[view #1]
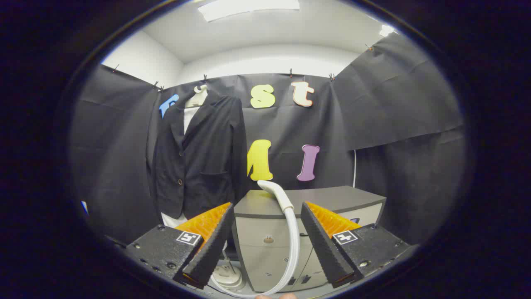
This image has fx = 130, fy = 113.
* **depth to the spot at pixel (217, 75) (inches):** 40.1
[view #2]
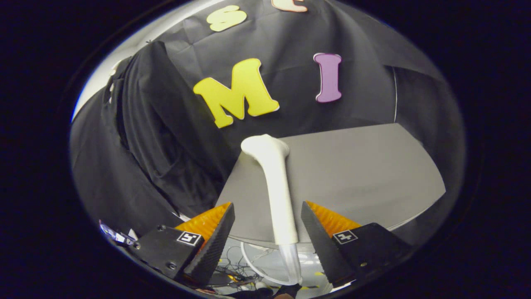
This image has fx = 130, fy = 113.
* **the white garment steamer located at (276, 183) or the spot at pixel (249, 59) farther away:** spot at pixel (249, 59)
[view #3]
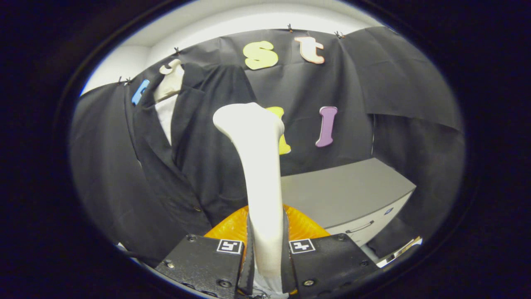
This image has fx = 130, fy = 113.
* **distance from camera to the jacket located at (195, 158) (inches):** 11.4
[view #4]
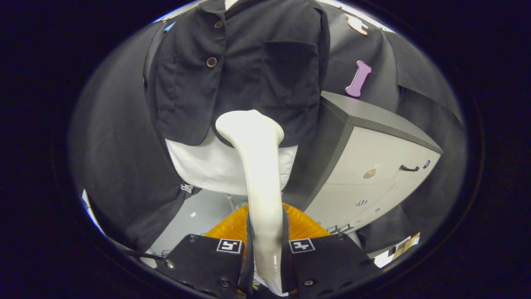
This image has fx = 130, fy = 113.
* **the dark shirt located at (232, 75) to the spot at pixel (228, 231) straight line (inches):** 10.4
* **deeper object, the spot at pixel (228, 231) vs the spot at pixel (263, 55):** spot at pixel (263, 55)
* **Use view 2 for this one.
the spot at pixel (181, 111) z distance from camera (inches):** 8.3
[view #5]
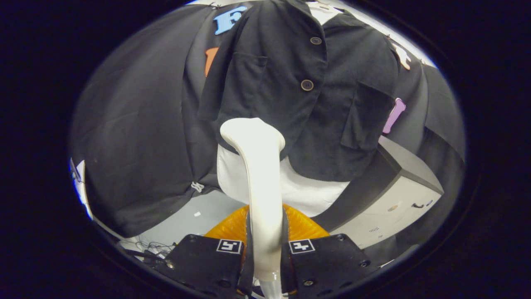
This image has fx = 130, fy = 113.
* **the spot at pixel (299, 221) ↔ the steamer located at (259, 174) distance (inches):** 2.5
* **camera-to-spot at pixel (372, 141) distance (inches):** 8.3
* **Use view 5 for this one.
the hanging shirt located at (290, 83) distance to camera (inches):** 7.7
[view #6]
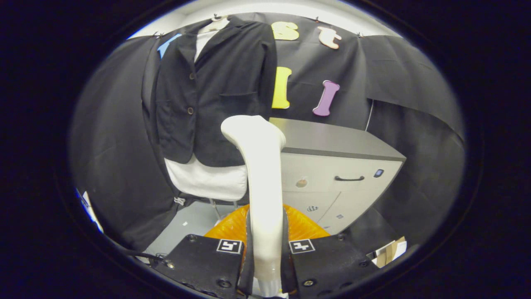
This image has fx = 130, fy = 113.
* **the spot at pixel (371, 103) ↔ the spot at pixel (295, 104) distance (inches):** 23.0
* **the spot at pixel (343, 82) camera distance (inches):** 25.2
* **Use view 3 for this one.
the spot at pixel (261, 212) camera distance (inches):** 4.2
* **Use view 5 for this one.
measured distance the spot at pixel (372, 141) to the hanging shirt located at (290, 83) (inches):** 8.2
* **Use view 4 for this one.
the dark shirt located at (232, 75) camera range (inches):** 7.9
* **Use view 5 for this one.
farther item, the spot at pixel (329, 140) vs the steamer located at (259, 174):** spot at pixel (329, 140)
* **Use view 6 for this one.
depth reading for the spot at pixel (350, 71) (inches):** 23.0
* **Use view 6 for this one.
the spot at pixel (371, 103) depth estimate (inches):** 27.0
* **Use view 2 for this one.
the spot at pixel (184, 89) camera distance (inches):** 8.2
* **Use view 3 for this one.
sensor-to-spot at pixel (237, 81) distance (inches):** 10.7
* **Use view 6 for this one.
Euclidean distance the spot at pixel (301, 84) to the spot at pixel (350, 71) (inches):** 15.1
